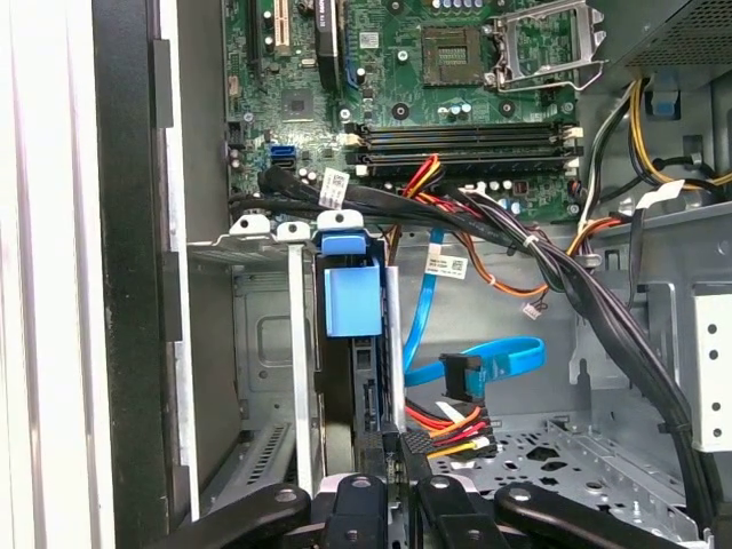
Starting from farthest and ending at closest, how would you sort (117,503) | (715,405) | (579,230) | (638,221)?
(579,230)
(638,221)
(715,405)
(117,503)

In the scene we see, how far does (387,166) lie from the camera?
0.292m

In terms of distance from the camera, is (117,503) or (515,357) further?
(515,357)

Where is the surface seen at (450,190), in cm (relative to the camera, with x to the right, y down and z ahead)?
(5.2, -5.4, 27.5)

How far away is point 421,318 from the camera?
27.0 cm

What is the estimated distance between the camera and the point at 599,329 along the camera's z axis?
216 mm

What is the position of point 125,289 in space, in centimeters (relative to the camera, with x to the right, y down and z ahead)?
(-8.1, 0.4, 15.4)

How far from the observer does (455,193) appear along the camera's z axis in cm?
27.0

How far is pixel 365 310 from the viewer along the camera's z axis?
0.173 m

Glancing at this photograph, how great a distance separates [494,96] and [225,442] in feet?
0.947

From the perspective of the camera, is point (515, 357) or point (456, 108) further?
point (456, 108)

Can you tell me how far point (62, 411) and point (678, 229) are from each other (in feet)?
1.336

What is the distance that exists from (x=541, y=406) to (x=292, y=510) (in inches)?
10.96

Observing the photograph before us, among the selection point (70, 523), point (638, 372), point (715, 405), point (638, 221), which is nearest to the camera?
point (715, 405)

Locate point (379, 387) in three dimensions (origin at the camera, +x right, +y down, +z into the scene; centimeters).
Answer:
(0.6, 4.3, 18.1)

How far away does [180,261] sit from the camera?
161 millimetres

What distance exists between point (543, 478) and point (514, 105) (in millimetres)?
242

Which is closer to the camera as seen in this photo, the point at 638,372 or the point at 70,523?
the point at 638,372

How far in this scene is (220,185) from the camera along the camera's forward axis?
28.5 centimetres

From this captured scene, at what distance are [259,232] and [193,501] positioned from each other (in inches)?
3.90

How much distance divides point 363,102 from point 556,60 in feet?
0.457

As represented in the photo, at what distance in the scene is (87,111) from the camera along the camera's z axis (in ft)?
1.075

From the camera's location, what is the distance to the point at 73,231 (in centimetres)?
32.7
